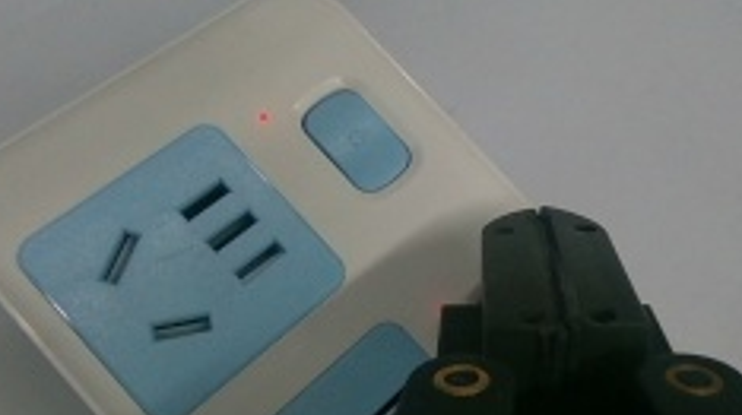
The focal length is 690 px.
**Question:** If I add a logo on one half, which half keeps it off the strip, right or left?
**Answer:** Right

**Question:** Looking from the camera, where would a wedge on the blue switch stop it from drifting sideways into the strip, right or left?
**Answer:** Left

